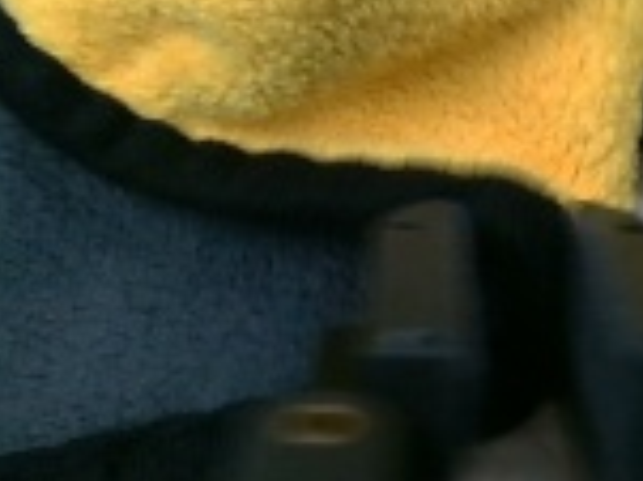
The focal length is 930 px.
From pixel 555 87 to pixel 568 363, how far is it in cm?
3.2

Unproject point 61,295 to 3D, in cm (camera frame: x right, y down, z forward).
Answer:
(-3.0, 0.6, 11.3)

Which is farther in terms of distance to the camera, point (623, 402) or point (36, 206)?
point (36, 206)

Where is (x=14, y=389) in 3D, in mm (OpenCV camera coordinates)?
(-33, 16, 106)

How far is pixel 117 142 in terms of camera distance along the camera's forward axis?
11.6 cm

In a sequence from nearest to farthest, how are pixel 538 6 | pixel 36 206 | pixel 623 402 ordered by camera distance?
pixel 623 402, pixel 538 6, pixel 36 206

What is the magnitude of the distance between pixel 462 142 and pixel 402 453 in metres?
0.047

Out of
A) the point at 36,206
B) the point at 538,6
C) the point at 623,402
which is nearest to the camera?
the point at 623,402

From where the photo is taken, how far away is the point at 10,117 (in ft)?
0.422

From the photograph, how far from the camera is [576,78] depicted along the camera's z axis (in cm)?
10.0

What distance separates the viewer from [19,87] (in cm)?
12.3

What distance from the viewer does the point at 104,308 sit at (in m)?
0.110

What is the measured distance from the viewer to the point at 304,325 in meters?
0.100

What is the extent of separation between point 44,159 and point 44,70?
0.45 inches

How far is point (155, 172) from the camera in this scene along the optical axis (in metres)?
0.112

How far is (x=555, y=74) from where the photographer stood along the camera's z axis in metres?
0.101

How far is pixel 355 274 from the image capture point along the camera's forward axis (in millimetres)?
101

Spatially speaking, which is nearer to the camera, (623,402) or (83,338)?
(623,402)

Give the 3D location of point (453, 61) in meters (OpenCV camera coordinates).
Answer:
(0.015, -0.020, 0.104)

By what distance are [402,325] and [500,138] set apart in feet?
0.124

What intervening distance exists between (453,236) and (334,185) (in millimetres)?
22
